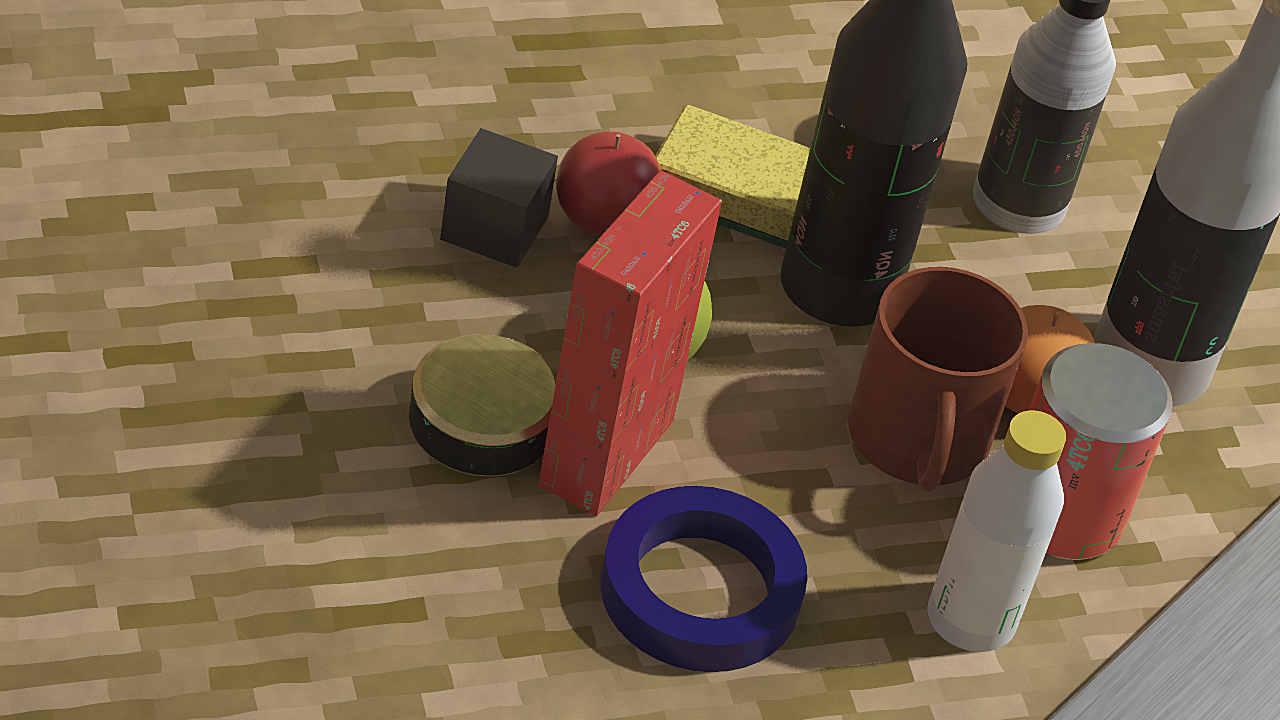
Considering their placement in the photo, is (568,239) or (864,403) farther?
(568,239)

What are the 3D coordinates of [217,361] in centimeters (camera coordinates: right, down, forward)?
(-24.4, 0.1, 165.8)

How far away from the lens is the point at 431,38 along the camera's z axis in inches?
73.92

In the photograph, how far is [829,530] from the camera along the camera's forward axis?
1.634m

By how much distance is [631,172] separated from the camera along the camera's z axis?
173.3cm

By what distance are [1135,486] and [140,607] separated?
0.552 metres

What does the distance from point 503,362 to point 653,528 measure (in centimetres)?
13.5

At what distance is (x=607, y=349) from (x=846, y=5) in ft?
1.704

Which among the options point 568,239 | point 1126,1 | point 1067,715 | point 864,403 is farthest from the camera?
point 1126,1

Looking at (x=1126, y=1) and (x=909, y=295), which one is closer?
(x=909, y=295)

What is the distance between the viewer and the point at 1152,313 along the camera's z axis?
1.690 metres

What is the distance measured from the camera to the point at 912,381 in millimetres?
1614

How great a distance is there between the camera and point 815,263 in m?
1.722

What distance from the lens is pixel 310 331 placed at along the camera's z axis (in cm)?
168.4

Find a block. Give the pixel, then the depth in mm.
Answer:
[498,197], 1710 mm

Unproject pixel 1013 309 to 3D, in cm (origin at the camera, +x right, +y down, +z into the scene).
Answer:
(21.4, -2.9, 164.6)

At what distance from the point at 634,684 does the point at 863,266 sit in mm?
317

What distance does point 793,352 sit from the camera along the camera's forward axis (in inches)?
67.99
